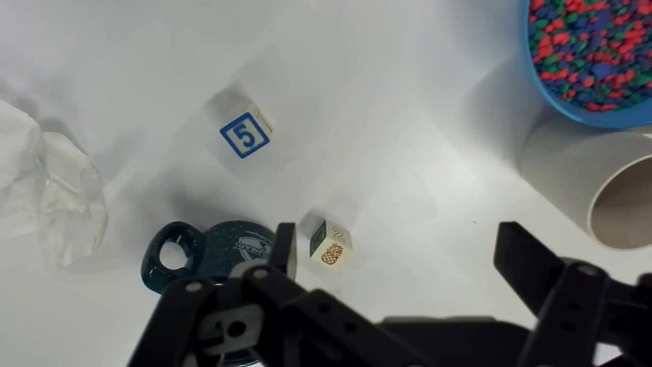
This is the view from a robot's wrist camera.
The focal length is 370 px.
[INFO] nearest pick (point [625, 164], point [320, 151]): Point [625, 164]
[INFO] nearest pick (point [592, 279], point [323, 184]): Point [592, 279]
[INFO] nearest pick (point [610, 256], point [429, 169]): Point [429, 169]
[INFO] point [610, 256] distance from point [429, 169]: 0.242 m
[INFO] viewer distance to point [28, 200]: 0.306 m
